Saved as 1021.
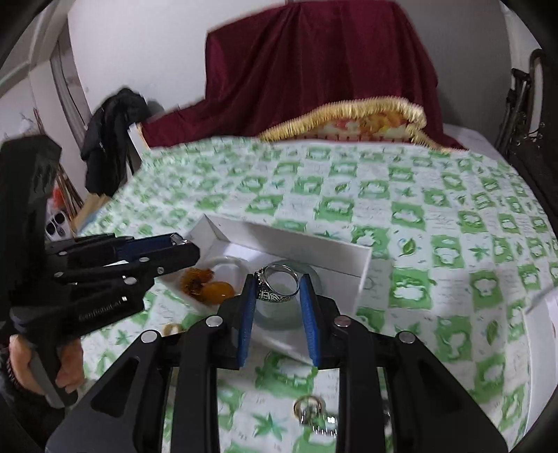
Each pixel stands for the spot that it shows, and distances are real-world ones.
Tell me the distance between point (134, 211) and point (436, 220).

20.2 inches.

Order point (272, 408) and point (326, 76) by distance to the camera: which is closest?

Point (272, 408).

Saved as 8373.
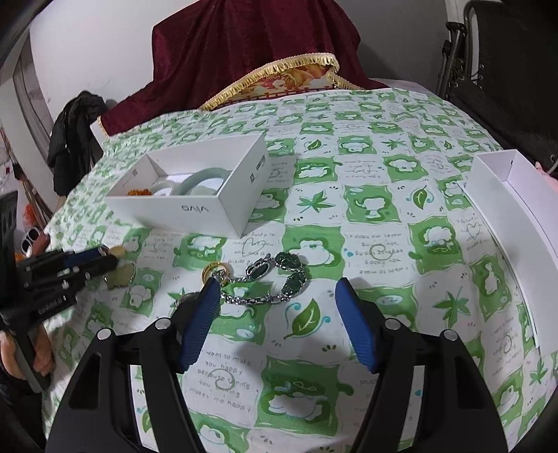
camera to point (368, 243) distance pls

5.5 inches.

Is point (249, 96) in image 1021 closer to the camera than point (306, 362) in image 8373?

No.

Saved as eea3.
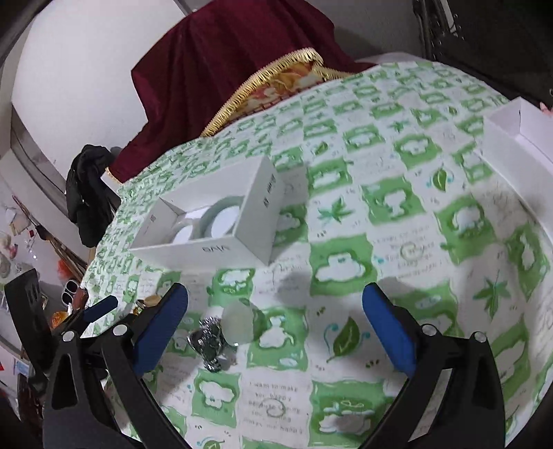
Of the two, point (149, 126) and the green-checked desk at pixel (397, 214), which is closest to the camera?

The green-checked desk at pixel (397, 214).

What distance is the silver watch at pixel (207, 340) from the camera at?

5.3 inches.

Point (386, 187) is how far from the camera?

6.0 inches.

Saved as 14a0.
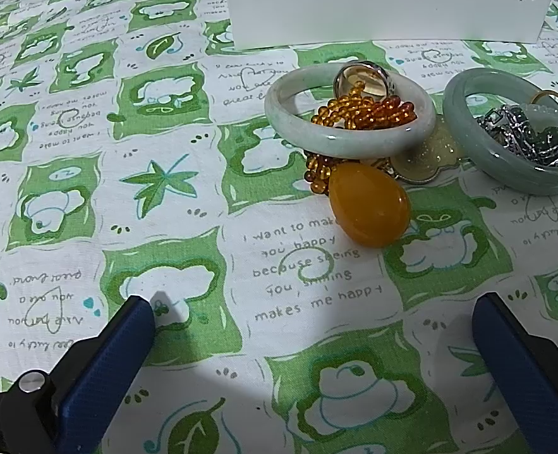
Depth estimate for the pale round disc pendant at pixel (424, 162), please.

5.5 inches.

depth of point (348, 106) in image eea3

10.3 inches.

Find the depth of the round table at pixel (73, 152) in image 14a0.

6.1 inches.

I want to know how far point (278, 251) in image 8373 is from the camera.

6.0 inches.

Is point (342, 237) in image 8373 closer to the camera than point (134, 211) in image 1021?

Yes.

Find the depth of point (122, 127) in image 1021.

28.6 inches.

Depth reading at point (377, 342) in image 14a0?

4.2 inches.

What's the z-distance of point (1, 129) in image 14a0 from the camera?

6.7 inches.

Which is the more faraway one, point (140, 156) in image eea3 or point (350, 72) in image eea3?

Point (140, 156) in image eea3.

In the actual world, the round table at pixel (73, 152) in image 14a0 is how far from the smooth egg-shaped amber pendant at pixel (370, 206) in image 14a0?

5.1 inches.

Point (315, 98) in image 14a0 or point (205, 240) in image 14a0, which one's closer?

Point (205, 240) in image 14a0.

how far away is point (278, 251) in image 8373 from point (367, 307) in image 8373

3.2 inches.

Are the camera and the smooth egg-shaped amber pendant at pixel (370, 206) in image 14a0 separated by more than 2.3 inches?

Yes.

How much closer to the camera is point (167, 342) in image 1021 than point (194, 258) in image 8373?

3.9 inches.

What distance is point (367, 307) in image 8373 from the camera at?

3.4 inches.

